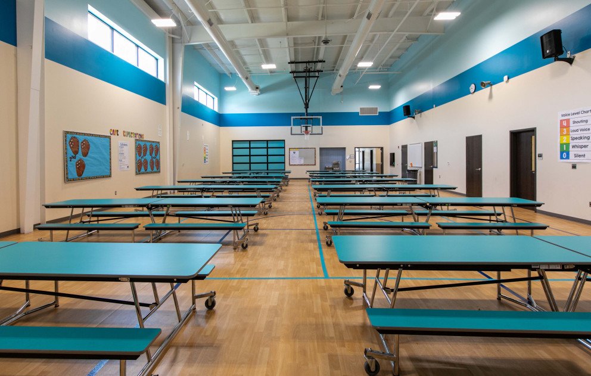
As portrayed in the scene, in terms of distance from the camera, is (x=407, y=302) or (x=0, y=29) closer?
(x=407, y=302)

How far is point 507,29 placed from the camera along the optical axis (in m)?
7.61

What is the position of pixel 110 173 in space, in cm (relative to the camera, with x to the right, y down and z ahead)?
(-437, -34, 764)

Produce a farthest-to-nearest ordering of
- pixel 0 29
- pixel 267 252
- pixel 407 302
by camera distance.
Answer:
pixel 0 29 > pixel 267 252 > pixel 407 302

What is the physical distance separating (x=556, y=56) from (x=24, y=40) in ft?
30.0

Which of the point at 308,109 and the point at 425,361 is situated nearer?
the point at 425,361

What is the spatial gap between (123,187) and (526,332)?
8.64m

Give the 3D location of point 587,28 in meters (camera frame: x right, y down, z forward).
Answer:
(4.87, -2.66, 5.39)

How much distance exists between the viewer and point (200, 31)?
34.6ft

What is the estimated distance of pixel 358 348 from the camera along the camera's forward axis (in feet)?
6.45

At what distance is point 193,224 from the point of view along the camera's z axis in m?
4.37

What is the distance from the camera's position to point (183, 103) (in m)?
11.9

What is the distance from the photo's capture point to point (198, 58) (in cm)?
1377

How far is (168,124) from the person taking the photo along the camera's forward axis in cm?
1084

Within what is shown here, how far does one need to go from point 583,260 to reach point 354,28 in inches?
391

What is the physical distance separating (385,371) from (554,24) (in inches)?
294

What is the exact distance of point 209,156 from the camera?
15586 millimetres

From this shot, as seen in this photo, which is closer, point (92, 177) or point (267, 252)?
point (267, 252)

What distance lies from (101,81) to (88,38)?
2.94ft

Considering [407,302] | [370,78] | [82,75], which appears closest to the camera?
[407,302]

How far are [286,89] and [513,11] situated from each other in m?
11.7

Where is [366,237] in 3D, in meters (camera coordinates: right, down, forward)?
(0.50, 0.35, 2.30)

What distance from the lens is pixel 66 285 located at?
3039 mm
